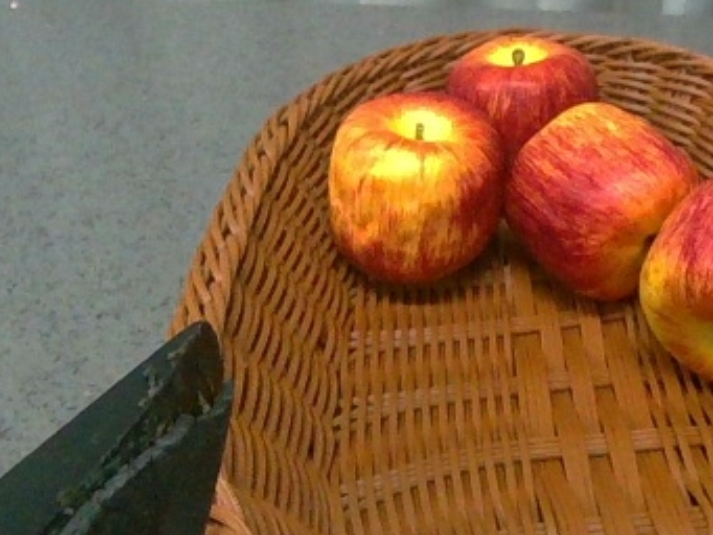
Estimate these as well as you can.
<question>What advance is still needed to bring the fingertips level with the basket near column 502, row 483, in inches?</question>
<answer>Roughly 3.5 inches</answer>
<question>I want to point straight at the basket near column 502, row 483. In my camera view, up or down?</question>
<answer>Down</answer>
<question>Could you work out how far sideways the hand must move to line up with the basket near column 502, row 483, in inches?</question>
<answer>Left: 0.1 inches</answer>
